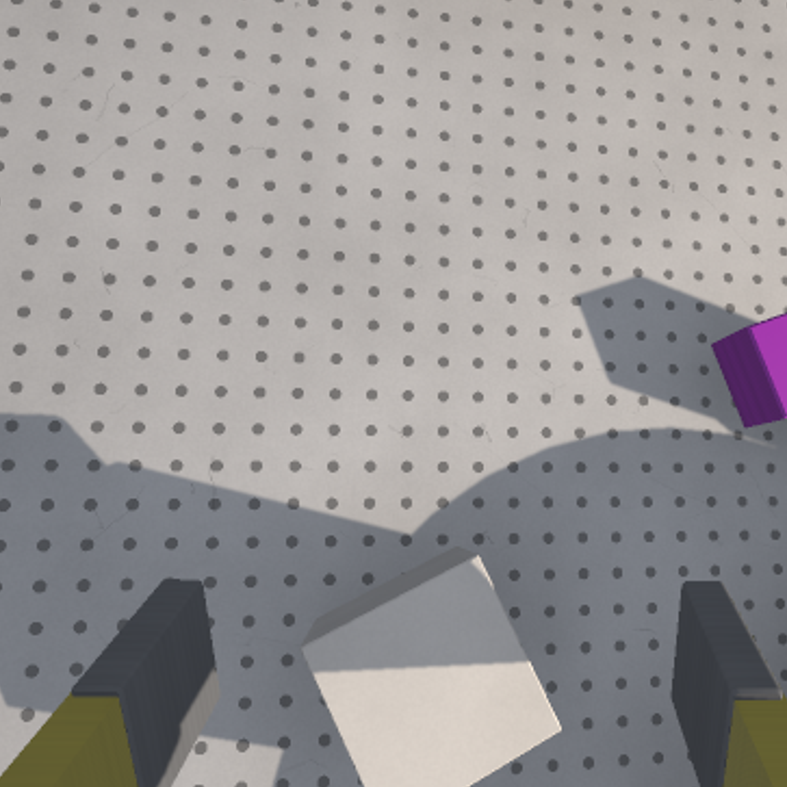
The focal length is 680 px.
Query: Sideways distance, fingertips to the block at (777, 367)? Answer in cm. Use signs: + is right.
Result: 7.8
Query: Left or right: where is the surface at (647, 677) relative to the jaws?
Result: right
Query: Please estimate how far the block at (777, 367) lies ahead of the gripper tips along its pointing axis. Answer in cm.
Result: 6.3
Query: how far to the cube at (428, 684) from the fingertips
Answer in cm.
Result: 1.3
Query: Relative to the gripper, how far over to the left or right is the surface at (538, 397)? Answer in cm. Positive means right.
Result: 2.0
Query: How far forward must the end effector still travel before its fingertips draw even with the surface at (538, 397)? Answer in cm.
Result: 6.8
